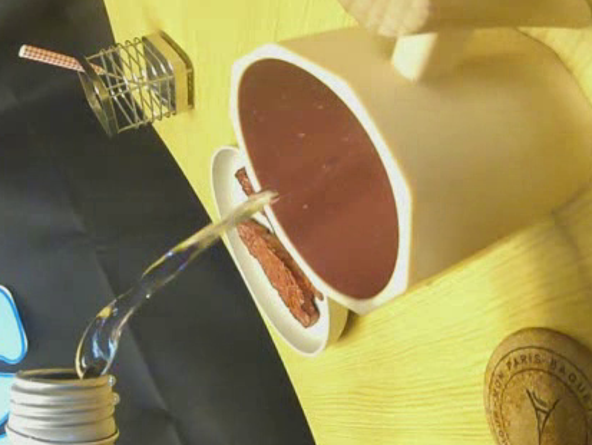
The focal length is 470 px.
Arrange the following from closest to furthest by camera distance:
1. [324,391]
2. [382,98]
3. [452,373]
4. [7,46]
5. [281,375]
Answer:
1. [382,98]
2. [452,373]
3. [324,391]
4. [281,375]
5. [7,46]

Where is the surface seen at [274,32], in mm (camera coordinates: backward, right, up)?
(-265, 1, 129)

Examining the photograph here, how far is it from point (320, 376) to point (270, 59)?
0.39 meters

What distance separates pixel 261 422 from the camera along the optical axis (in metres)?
0.57

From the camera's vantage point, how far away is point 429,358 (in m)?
0.26

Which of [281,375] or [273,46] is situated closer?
[273,46]

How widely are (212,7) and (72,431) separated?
31.8 cm

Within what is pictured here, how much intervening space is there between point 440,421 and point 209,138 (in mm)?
341

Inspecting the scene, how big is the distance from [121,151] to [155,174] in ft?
0.26

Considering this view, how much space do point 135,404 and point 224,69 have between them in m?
0.49

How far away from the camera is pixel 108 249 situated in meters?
0.64

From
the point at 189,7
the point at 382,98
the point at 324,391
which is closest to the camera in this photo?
the point at 382,98

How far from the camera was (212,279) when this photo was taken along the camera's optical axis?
2.124 feet

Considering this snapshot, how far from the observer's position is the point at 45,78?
780mm

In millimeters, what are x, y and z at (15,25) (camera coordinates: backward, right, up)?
(-687, -437, 446)

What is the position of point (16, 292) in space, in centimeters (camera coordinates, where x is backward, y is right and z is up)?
(-59.5, -40.8, -11.1)

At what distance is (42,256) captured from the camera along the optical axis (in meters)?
0.62

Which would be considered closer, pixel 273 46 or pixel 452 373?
pixel 273 46

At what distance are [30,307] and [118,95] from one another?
403 mm

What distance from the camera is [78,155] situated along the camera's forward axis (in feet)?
2.33

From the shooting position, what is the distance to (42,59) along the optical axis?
1.096 feet

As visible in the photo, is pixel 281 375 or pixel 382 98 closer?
pixel 382 98

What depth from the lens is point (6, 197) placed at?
2.179ft
